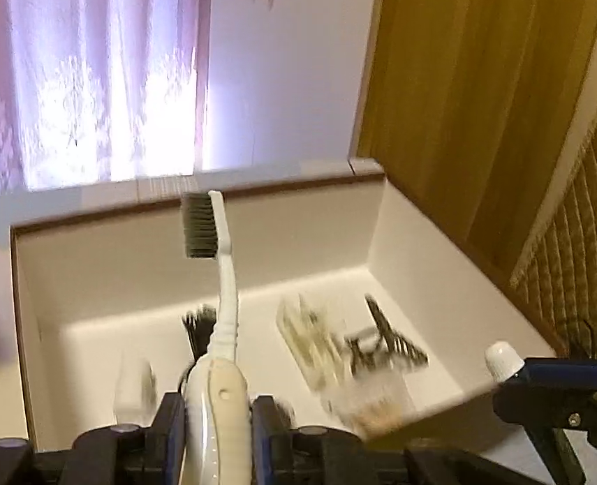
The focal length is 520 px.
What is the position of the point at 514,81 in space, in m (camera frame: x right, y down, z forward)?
(0.377, -0.278, 0.814)

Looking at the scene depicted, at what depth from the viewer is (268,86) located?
3.418 ft

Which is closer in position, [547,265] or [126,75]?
[547,265]

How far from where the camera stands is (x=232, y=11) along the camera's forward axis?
3.824 ft

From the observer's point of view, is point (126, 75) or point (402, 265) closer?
point (402, 265)

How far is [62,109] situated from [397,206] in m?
1.207

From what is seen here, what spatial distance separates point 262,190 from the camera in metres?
0.443

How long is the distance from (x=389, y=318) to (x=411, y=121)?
1.262 feet

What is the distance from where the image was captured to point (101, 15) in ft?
4.075

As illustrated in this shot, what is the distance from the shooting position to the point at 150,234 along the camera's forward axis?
41.3cm

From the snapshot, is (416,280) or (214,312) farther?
(416,280)

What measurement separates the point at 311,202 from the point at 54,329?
0.258 m

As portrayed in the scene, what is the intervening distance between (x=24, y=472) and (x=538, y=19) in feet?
3.023

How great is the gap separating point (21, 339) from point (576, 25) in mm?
973

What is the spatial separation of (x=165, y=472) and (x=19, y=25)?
143.8 centimetres

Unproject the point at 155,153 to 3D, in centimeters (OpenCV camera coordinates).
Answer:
(-43.7, -28.0, 155.8)

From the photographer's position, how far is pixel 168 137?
1542mm

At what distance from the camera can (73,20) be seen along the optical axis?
4.007ft

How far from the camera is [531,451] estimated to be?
393 mm

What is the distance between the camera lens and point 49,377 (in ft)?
1.248

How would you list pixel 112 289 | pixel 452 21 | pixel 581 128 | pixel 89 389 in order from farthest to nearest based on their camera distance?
pixel 581 128 → pixel 452 21 → pixel 112 289 → pixel 89 389

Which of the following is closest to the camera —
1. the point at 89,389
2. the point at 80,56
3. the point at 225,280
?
the point at 225,280

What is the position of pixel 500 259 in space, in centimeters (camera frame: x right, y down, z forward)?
(44.8, 3.2, 109.1)
